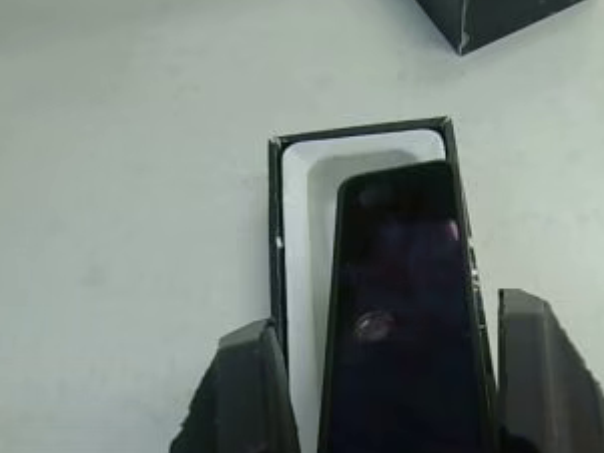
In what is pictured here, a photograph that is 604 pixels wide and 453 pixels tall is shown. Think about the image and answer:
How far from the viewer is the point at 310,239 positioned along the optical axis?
151 millimetres

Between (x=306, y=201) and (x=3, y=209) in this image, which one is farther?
(x=3, y=209)

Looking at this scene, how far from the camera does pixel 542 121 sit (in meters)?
0.182

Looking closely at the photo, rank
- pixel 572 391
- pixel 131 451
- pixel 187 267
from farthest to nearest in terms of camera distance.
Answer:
pixel 187 267, pixel 131 451, pixel 572 391

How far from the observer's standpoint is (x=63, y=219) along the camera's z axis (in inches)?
7.77

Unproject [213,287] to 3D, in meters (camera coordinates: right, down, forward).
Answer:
(-0.025, 0.018, 0.176)

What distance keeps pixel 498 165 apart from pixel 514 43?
0.048 m

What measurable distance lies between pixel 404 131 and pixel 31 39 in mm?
145

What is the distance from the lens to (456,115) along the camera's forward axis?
189mm

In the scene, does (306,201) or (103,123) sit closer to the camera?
(306,201)

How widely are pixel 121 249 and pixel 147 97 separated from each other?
0.183ft

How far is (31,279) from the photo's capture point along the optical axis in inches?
7.41

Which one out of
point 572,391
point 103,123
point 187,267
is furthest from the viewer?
point 103,123

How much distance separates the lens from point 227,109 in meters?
0.208

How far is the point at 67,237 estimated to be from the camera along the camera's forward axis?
19.3 centimetres

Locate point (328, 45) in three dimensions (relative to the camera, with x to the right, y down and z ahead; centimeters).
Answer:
(1.0, -5.9, 21.5)

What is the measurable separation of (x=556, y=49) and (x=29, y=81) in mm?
174

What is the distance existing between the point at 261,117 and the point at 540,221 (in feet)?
0.308

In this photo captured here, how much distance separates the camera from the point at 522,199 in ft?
0.555

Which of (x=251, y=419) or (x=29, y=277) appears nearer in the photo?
(x=251, y=419)

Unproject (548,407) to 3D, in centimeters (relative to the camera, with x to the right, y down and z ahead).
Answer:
(3.3, 2.4, 7.4)

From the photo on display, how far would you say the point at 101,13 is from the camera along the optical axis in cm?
24.0

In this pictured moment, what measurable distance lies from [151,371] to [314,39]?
0.122 m
